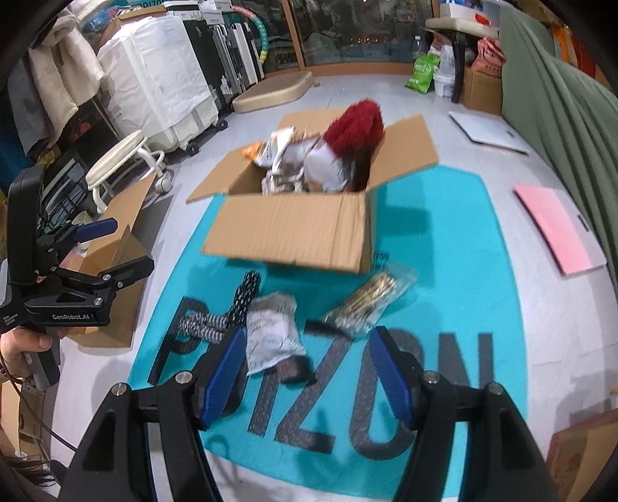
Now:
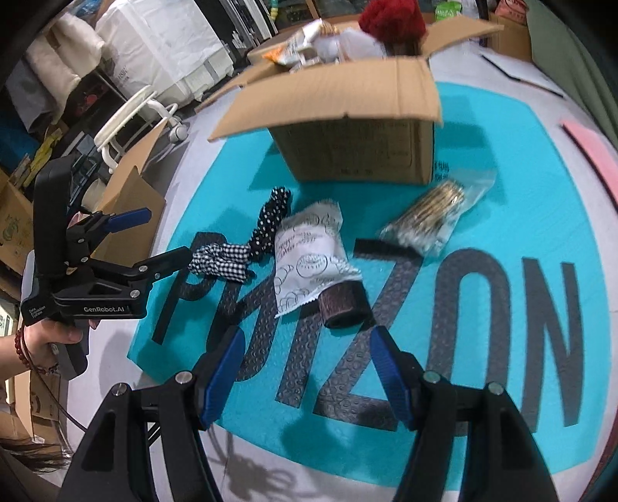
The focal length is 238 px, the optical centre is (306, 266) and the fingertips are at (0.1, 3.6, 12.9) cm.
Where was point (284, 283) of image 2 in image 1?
[253, 351]
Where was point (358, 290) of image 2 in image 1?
[303, 362]
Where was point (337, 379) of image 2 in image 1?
[290, 418]
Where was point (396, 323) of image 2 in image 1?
[331, 383]
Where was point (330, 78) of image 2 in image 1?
[289, 213]
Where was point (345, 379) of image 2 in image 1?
[295, 418]
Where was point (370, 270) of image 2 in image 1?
[314, 345]
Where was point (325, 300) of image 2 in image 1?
[281, 366]
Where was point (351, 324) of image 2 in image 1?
[300, 382]
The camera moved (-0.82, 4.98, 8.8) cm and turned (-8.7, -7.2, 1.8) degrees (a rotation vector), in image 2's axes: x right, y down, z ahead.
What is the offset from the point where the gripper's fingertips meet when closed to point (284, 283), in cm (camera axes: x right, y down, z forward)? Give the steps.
Match in image 1: (253, 351)
Lens distortion: too large to triangulate
Estimated depth ≈ 21.0 cm
Right of the camera = (x − centre x) × depth ÷ focal length = (284 − 306) × 21.0 ÷ 238 = -1.9 cm
Down from the camera = (y − centre y) × depth ÷ focal length = (283 − 266) × 21.0 ÷ 238 = 1.5 cm
Offset = (right, down, depth) − fingertips = (-1.9, 1.5, 21.0) − (0.1, 3.6, 12.9) = (-2.0, -2.1, 8.1) cm
Is that point where the fingertips would close? no
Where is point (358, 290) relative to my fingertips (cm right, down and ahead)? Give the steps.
Match in image 1: (303, 362)
Lens distortion: too large to triangulate
Estimated depth ≈ 17.9 cm
Right of the camera = (x − centre x) × depth ÷ focal length = (358 − 306) × 17.9 ÷ 238 = 3.9 cm
Down from the camera = (y − centre y) × depth ÷ focal length = (290 − 266) × 17.9 ÷ 238 = 1.8 cm
Offset = (right, down, depth) − fingertips = (3.9, 1.8, 17.9) − (0.1, 3.6, 12.9) = (3.8, -1.8, 5.0) cm
Is that point where the fingertips would close? no
